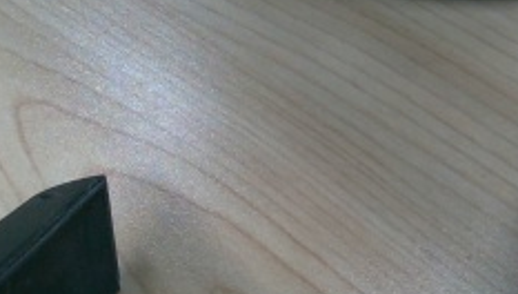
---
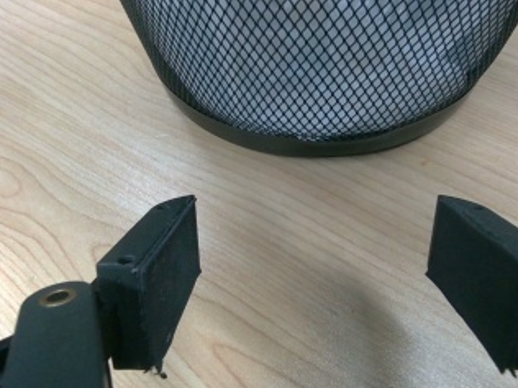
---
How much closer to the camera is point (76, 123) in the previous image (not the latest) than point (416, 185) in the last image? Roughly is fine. 4 cm
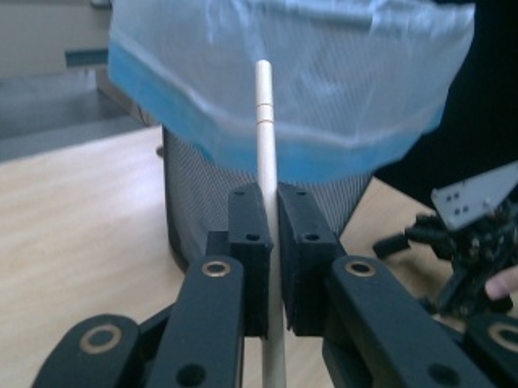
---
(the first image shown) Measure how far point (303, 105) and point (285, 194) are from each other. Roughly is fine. 2 cm
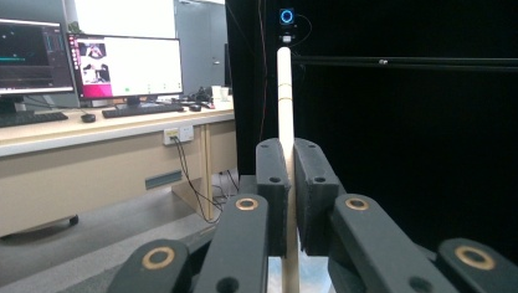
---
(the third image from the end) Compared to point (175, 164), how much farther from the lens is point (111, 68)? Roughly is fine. 5 cm
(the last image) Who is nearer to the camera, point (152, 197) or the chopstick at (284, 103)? the chopstick at (284, 103)
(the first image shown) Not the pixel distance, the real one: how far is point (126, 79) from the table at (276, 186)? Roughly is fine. 5 cm
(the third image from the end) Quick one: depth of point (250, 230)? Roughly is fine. 15 cm
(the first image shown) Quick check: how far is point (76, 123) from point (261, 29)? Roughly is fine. 5 cm
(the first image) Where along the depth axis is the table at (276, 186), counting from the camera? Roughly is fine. 10 cm
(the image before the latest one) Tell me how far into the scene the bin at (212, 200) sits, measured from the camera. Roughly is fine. 29 cm
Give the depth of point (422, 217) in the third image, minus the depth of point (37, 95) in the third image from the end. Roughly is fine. 22 cm
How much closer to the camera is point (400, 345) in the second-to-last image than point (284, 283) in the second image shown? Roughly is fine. 8 cm
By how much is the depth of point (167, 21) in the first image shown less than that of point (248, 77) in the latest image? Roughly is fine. 121 cm
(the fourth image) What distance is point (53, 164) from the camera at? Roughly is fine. 117 cm
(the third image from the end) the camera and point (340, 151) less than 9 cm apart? no
